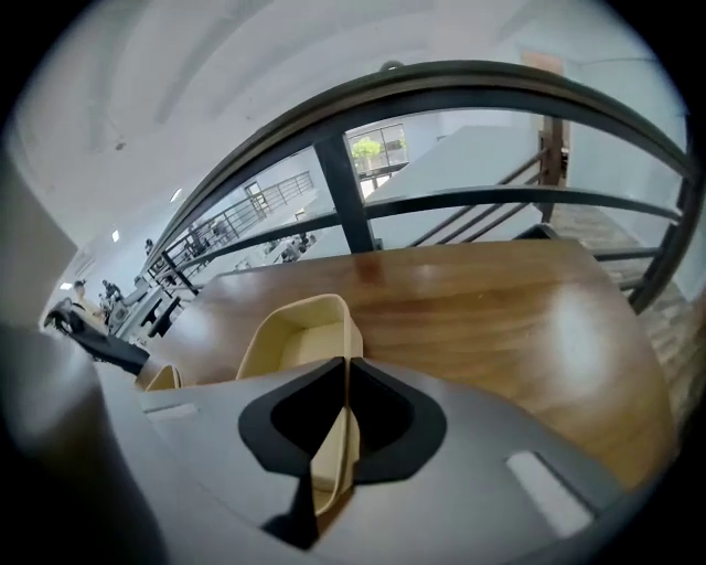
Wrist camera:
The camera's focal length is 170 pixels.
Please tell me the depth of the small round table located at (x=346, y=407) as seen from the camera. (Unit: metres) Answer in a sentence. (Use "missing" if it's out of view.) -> missing
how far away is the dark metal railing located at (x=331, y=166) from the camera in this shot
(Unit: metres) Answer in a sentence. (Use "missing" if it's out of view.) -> From the viewpoint of this photo, the dark metal railing located at (x=331, y=166) is 0.279m away.
